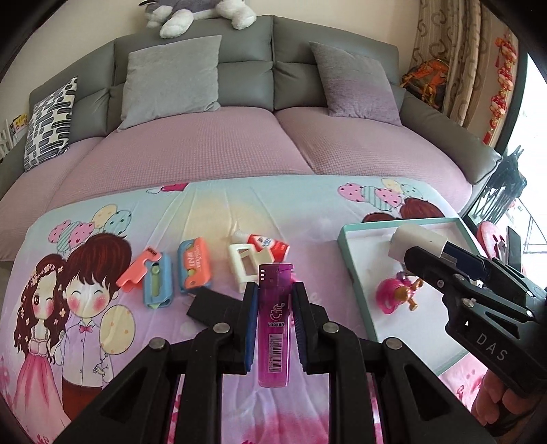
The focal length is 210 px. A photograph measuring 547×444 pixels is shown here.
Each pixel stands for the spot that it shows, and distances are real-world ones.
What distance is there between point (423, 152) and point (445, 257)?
0.688 m

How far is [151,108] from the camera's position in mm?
548

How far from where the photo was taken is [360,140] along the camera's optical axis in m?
0.547

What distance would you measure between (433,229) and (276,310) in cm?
36.5

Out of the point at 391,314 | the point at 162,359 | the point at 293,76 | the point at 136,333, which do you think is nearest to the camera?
the point at 162,359

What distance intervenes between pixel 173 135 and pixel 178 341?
528 mm

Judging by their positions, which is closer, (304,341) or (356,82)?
(304,341)

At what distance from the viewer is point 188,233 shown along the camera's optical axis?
281mm

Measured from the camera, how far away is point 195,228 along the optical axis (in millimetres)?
288

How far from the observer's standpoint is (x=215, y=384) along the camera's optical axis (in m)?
0.050

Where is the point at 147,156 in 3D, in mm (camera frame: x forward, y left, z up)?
(426, 307, 194)

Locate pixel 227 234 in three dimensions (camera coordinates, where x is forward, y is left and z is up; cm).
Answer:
(28.6, 6.3, 0.1)

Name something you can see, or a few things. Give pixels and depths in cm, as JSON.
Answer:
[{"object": "slick purple lighter", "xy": [274, 324], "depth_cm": 11.1}]

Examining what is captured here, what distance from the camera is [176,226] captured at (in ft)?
0.941

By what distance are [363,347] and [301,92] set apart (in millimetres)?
944

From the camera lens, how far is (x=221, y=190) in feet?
1.141

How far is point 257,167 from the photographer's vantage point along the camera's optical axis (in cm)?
42.9
